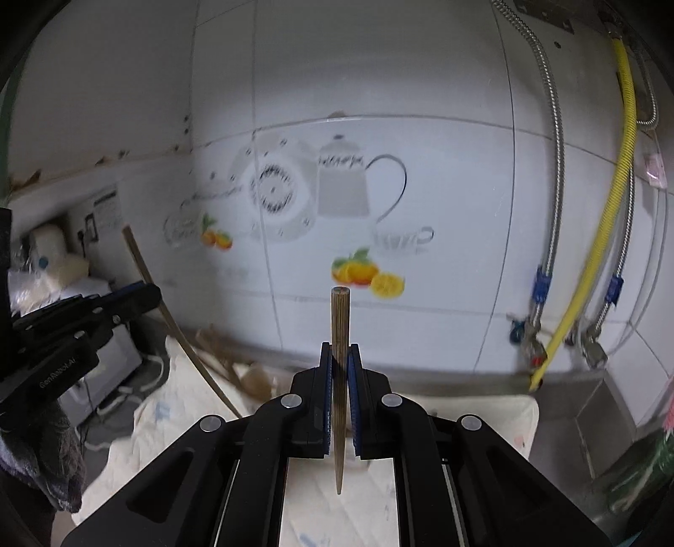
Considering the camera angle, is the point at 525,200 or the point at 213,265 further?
the point at 213,265

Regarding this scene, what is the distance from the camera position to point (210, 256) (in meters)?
0.40

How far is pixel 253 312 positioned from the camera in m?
0.43

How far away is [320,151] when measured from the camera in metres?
0.29

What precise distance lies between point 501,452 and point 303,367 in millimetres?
388

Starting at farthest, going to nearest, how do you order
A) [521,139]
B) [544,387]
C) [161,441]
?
[161,441] > [544,387] > [521,139]

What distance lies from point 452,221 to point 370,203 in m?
0.10

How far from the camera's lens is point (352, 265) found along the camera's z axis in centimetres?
34.4

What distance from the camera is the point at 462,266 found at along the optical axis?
0.997ft

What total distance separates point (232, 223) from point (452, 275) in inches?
12.75

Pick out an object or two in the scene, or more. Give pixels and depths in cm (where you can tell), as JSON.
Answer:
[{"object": "steel sink", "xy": [590, 404]}, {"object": "yellow hose", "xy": [607, 236]}, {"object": "pale cloth", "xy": [169, 412], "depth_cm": 40.7}]

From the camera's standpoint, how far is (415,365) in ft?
1.28

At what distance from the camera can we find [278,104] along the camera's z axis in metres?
0.27

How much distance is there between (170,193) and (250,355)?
33.0cm

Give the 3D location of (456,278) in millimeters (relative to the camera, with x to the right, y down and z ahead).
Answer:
(157, -10, 313)

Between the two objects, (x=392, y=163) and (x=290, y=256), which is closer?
(x=392, y=163)

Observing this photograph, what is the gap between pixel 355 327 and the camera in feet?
1.27

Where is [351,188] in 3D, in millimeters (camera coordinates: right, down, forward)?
(19, -119, 300)
